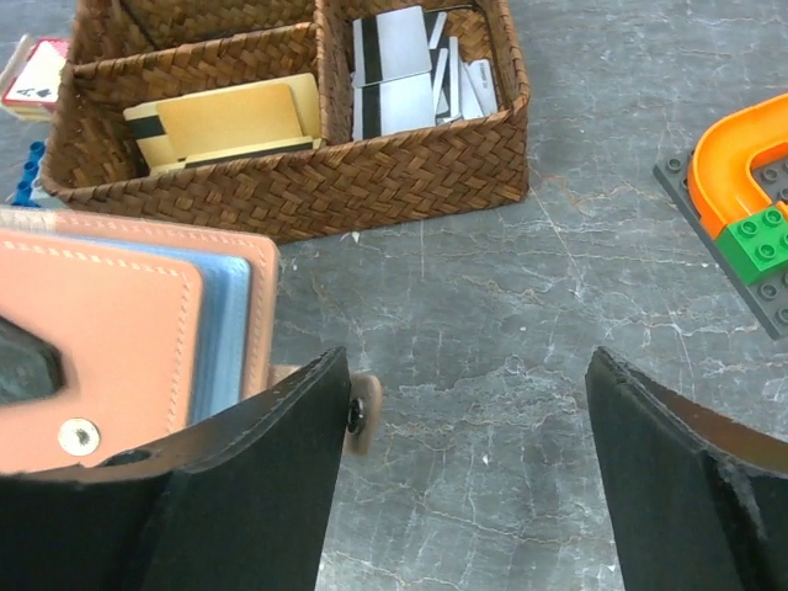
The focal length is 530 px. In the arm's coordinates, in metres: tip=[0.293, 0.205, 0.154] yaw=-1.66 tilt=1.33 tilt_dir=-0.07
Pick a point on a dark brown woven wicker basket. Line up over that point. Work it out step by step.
Dark brown woven wicker basket: pixel (448, 169)
Going straight down, the gripper lands at: (490, 446)
Error right in the picture ≈ -0.020 m
Error up in the picture ≈ 0.144 m
Picture right, in the arm's axes = (cos(yaw), sin(yaw)) = (cos(-1.66), sin(-1.66)) = (-0.089, -0.996)
Picture up, in the arm's axes = (-sin(yaw), cos(yaw)) = (0.996, -0.089)
Move = error right · picture right + error up · picture up = -0.020 · (-0.089, -0.996) + 0.144 · (0.996, -0.089) = (0.145, 0.007) m
New position = tip + move = (0.293, 0.205) + (0.145, 0.007) = (0.438, 0.212) m
Length of the move = √(0.145² + 0.007²) = 0.145 m
Lined up to begin with (within 0.02 m)? 0.145 ≥ 0.02, so no
